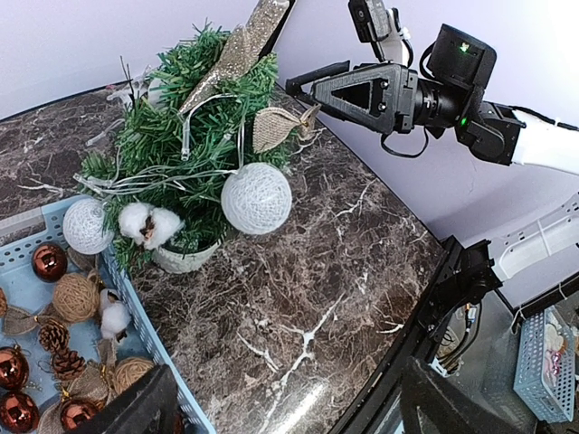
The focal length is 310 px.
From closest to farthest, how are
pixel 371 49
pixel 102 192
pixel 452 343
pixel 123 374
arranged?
pixel 102 192, pixel 123 374, pixel 452 343, pixel 371 49

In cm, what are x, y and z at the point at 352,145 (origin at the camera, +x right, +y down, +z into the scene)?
(18.6, -19.1, 78.7)

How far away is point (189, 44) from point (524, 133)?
14.03 inches

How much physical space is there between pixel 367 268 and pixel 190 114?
42.7cm

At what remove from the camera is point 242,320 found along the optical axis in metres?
0.383

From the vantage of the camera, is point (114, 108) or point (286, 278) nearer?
point (286, 278)

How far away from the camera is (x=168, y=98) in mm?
188

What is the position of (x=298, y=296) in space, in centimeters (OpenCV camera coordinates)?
(2.4, 11.2, 43.6)

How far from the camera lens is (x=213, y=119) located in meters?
0.193

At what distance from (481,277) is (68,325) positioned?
588 millimetres

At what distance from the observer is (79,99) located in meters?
0.476

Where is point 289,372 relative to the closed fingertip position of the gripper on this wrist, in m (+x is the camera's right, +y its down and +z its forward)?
(0.007, 0.144, 0.272)

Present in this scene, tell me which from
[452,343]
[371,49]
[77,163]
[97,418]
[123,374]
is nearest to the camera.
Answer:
[97,418]

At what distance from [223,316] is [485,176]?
612 millimetres

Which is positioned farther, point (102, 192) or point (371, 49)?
point (371, 49)

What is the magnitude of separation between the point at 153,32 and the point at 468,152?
0.732 metres

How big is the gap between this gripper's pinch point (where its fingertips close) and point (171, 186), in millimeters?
172

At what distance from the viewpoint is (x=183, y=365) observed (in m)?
0.321

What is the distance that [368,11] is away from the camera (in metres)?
0.246

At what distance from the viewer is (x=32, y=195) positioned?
34.6cm

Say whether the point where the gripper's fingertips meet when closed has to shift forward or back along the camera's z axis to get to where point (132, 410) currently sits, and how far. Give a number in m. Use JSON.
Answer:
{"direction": "back", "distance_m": 0.029}

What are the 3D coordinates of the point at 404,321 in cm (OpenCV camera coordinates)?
(21.2, 17.7, 48.5)

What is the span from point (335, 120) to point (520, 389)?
0.810 metres

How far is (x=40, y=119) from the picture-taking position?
0.415m

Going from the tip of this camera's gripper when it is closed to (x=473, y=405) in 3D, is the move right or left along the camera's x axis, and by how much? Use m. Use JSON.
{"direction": "right", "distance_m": 0.046}

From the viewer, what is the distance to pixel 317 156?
648 millimetres

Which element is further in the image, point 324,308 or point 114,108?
point 114,108
